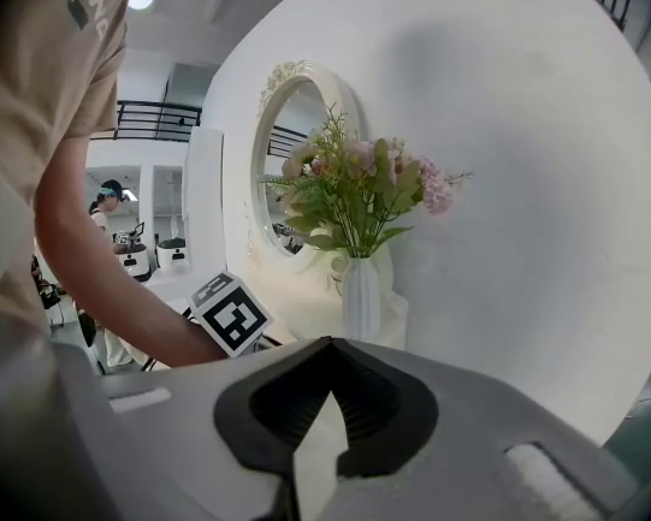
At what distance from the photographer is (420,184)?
0.610 feet

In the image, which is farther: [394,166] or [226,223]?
[226,223]

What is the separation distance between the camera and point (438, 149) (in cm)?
23.6

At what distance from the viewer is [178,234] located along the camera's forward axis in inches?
138.07

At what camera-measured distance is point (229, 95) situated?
41.52 inches

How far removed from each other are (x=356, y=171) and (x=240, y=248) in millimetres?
898

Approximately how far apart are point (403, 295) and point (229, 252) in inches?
47.09

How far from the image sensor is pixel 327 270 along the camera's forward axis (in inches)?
16.12

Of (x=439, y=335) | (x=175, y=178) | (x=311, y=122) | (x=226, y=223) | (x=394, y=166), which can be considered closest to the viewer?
(x=394, y=166)

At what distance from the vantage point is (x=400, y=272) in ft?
1.085

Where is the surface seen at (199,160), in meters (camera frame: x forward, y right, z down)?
(1.085, -0.938, -0.725)

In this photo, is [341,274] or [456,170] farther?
[341,274]

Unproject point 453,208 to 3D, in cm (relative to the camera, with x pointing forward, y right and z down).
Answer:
(24.4, 20.1, -8.0)

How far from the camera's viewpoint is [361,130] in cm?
32.5

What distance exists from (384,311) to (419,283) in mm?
81

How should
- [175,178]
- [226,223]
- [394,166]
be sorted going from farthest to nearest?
[175,178] → [226,223] → [394,166]

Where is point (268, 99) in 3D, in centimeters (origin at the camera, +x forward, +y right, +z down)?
(49.8, -20.6, -56.7)

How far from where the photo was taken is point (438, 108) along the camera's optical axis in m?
0.215

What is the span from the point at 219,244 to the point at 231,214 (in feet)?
1.182

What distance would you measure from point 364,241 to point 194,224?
1.359 meters

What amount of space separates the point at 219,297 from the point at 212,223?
131.1 cm

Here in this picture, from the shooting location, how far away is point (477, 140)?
0.626ft

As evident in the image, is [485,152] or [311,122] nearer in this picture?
[485,152]
